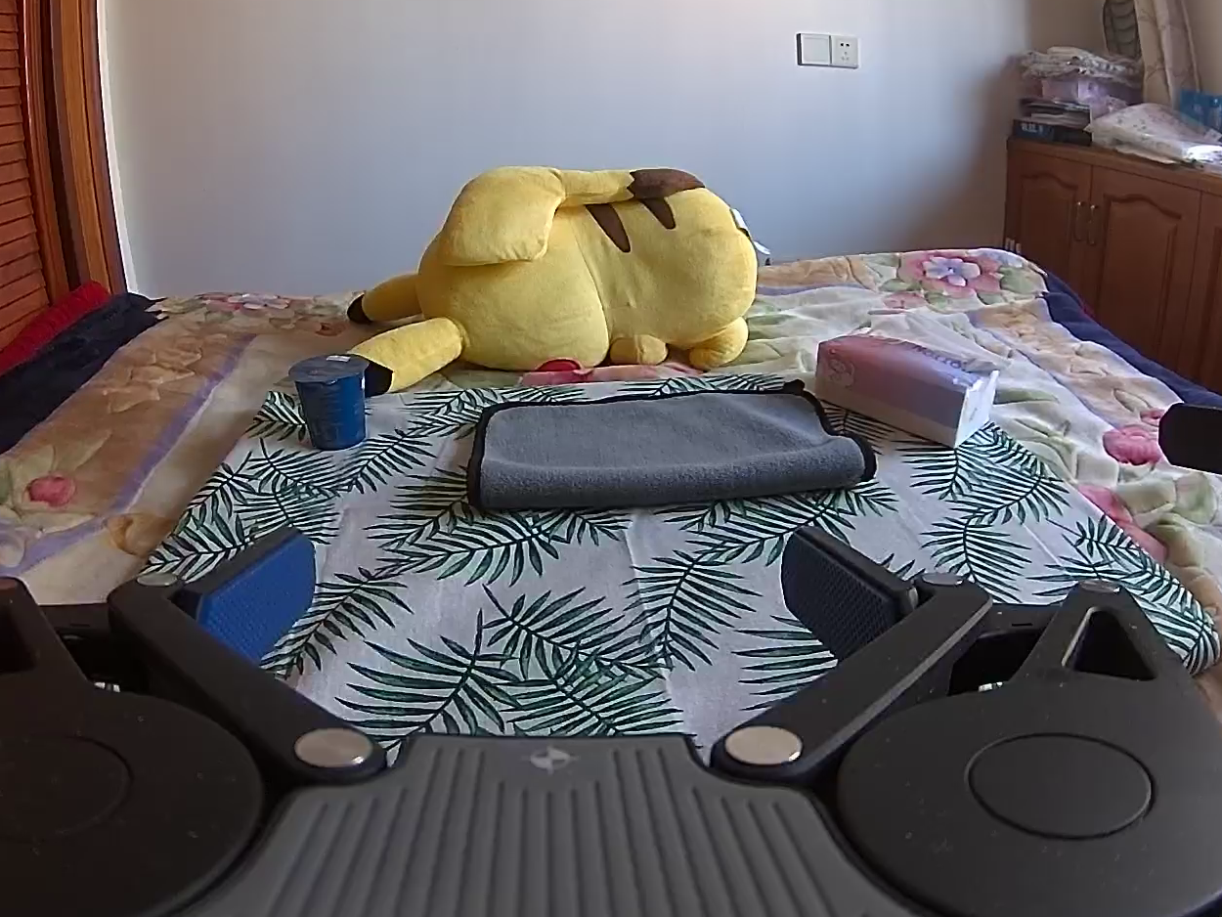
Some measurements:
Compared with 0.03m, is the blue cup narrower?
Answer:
No.
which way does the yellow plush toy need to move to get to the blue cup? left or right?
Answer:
left
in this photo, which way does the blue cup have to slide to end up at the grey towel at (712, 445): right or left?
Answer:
right
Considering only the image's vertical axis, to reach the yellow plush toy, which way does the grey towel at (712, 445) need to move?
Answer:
up
